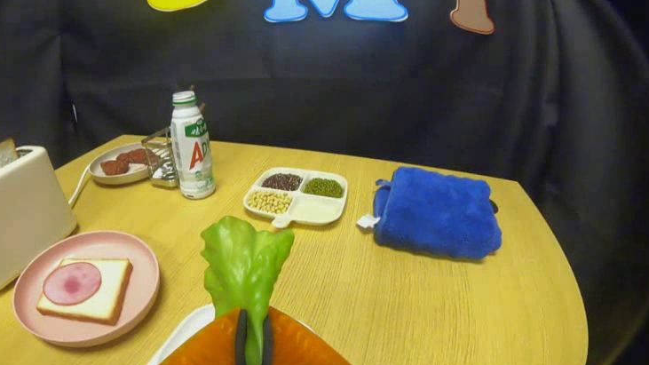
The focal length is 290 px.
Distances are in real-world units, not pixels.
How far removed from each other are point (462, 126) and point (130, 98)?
1.02m

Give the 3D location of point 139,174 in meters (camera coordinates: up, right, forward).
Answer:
(0.023, -0.371, 0.506)

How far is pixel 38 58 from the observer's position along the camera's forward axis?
593 millimetres

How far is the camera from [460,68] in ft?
2.05

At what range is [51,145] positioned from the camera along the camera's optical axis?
76.5 centimetres

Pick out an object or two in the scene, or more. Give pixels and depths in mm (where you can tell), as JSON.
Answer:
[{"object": "pink plate", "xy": [142, 300], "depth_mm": 249}, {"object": "white toaster", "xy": [0, 218]}, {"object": "wooden table", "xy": [434, 327], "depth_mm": 271}, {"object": "white bottle", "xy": [192, 147], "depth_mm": 431}, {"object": "blue cloth", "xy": [437, 212], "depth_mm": 394}]

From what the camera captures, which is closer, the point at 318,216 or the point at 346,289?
the point at 346,289

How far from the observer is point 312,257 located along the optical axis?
1.209 feet

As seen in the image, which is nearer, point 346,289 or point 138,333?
point 138,333

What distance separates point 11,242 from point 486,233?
0.67 meters

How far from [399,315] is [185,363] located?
0.27 meters

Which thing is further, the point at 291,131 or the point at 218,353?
the point at 291,131

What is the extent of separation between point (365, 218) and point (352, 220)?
2.3 cm

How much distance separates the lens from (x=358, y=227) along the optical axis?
437 millimetres

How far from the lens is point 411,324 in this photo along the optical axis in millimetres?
276

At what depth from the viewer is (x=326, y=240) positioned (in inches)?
15.96

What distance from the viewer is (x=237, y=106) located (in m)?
0.75

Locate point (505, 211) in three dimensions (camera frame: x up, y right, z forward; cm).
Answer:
(-6.0, 37.9, 51.1)
